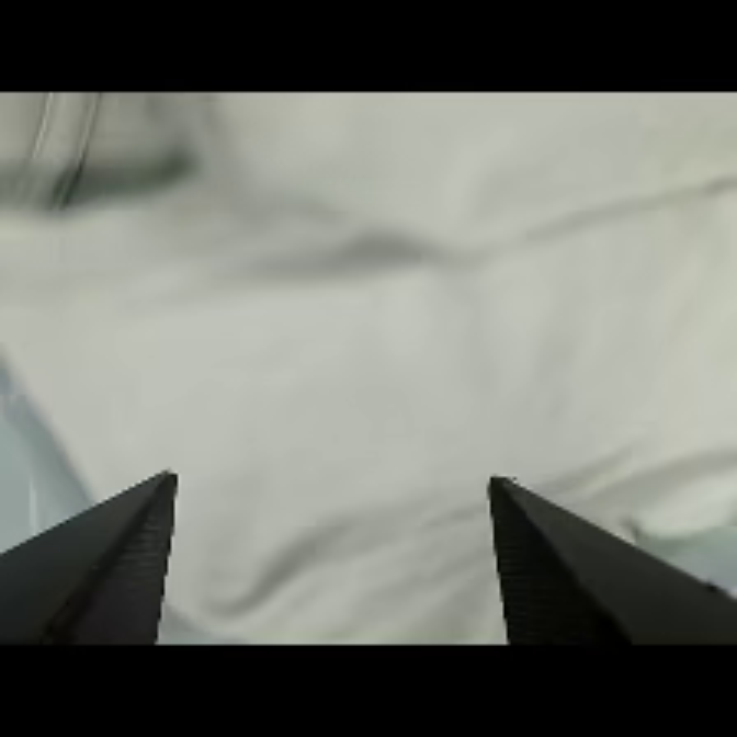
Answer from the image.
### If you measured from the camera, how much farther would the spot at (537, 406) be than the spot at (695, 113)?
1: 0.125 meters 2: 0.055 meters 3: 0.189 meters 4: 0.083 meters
2

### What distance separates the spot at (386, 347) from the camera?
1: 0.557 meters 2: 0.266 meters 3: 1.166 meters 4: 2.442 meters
2

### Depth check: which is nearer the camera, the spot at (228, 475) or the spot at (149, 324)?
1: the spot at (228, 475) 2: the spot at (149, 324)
2

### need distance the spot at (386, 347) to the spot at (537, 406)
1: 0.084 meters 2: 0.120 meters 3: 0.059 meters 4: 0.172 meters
1

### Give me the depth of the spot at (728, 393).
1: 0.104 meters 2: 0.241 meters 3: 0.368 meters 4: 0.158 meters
3

